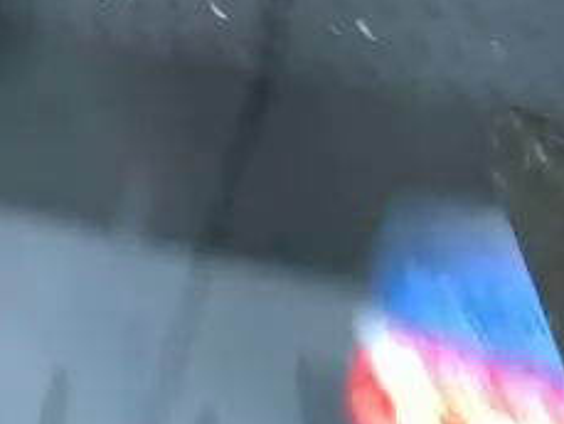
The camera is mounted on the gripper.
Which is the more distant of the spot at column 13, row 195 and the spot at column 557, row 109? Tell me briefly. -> The spot at column 557, row 109 is the more distant one.
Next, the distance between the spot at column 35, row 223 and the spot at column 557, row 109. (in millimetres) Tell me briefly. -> That's roughly 291 mm.
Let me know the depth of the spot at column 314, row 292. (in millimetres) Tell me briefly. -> The camera is 396 mm from the spot at column 314, row 292.
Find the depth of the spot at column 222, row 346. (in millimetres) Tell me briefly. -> That's 372 mm.
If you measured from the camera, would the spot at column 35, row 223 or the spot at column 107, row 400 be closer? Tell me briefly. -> The spot at column 107, row 400 is the nearer one.
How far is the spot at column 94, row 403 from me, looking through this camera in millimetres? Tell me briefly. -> About 346 mm.
